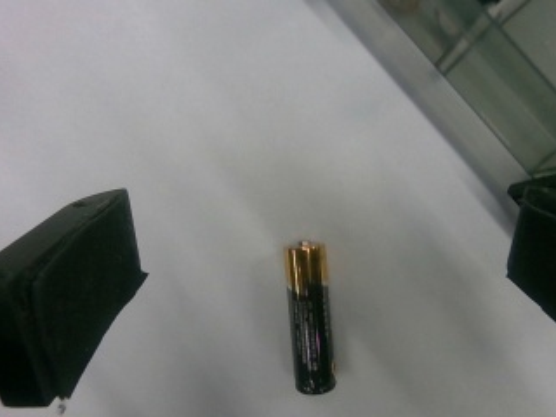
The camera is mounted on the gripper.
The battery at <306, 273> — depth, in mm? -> 123 mm
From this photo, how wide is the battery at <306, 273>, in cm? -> 1.2 cm
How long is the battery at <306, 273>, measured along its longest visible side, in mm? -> 49 mm
